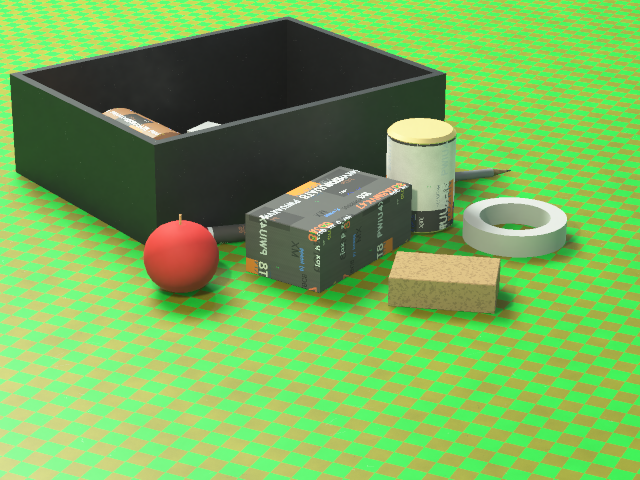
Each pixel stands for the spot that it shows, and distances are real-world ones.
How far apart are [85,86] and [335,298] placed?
501 mm

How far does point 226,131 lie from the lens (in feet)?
6.228

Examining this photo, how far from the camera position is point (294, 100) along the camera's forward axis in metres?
2.306

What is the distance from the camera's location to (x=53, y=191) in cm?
204.5

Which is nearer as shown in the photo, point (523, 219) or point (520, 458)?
point (520, 458)

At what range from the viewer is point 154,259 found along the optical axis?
176.7 cm

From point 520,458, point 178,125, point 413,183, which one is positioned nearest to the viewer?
point 520,458

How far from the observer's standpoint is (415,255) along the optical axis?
181.1 centimetres

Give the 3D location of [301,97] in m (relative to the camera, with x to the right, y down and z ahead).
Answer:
(-0.023, -0.181, 2.292)

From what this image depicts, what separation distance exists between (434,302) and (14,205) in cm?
52.6

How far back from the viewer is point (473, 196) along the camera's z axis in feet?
6.711

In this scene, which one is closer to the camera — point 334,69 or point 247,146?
point 247,146

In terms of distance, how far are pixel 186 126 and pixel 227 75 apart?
0.272 ft

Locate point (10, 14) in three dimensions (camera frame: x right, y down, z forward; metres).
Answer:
(-0.468, -0.341, 2.727)

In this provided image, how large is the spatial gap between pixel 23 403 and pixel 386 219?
47.0cm

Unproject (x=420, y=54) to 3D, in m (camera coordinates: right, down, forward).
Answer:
(0.142, -0.262, 2.549)

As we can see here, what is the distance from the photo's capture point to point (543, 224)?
1.950m

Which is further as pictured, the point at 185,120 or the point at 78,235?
the point at 185,120

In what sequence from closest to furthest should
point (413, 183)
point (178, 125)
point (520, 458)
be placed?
point (520, 458) → point (413, 183) → point (178, 125)

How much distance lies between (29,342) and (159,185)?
0.253 metres

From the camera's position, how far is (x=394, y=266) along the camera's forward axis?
1785 millimetres

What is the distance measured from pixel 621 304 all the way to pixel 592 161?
406 millimetres

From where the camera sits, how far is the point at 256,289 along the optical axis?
1.807m
